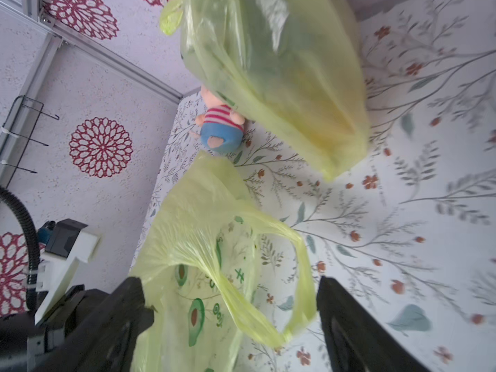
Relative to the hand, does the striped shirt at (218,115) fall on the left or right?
left
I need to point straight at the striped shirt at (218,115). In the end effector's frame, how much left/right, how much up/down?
2.6 cm to the left and 3.7 cm down
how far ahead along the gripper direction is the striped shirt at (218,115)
35.8 cm
